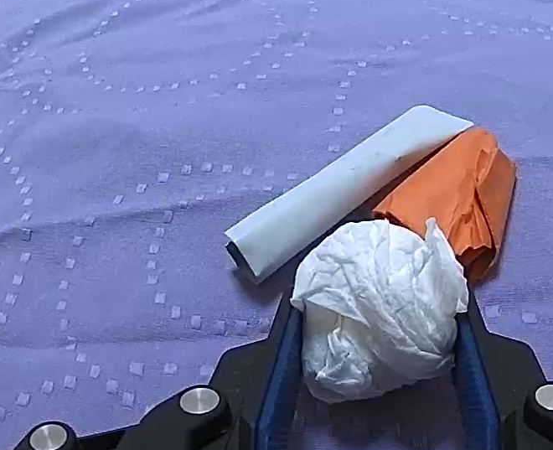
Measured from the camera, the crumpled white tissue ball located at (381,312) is 10 cm away.
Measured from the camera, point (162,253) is 16 cm away.
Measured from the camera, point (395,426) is 12 cm away.
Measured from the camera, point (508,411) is 7 cm away.
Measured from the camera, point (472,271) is 14 cm away.
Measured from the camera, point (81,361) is 14 cm away.
